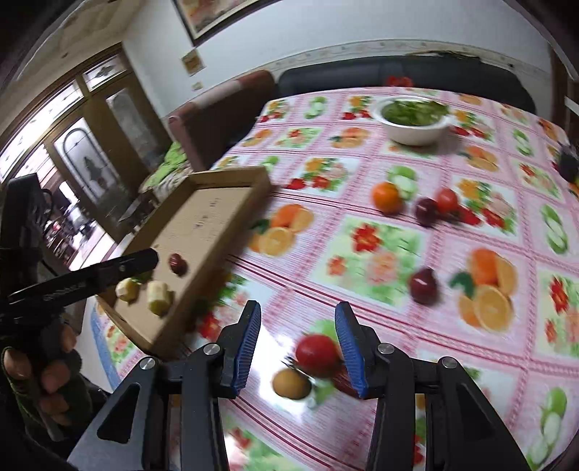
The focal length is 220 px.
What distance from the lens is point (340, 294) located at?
0.199m

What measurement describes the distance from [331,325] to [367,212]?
0.460 ft

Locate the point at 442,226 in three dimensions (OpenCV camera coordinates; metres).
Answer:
(0.162, -0.026, 0.206)

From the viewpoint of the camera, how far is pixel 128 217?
148.9 cm

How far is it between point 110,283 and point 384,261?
23.3 centimetres

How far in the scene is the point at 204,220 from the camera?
335 mm

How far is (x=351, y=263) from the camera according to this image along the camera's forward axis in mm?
215

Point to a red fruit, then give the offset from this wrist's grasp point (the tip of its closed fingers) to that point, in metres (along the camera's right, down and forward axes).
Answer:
(316,349), offset (0.014, 0.034, 0.017)

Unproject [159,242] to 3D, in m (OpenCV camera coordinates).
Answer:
(-0.238, -0.013, 0.340)

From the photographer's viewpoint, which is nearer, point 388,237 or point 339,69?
point 388,237

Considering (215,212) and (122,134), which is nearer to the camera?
(215,212)

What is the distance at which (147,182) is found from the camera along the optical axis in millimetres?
2036

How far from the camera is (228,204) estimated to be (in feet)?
1.134

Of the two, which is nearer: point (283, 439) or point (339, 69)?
point (283, 439)

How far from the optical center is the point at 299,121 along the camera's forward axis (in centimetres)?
47.6

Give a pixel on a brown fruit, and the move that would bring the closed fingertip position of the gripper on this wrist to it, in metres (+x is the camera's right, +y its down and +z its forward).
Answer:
(291, 384), offset (-0.004, 0.060, 0.010)

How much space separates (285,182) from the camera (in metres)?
0.346

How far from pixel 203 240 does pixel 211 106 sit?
4.331 feet

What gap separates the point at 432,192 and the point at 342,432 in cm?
27.6
